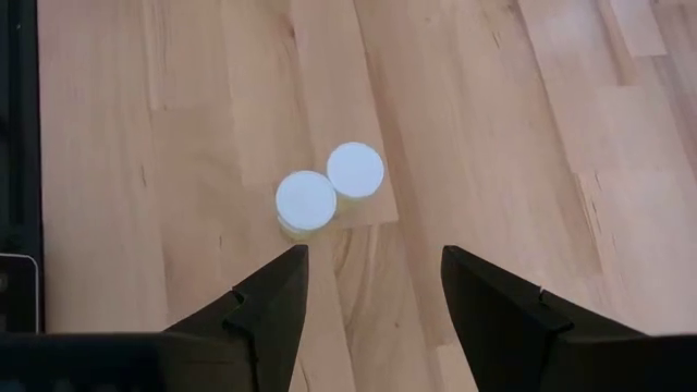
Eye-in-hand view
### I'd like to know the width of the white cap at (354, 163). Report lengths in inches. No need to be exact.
1 inch

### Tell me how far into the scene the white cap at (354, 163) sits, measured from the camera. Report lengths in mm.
161 millimeters

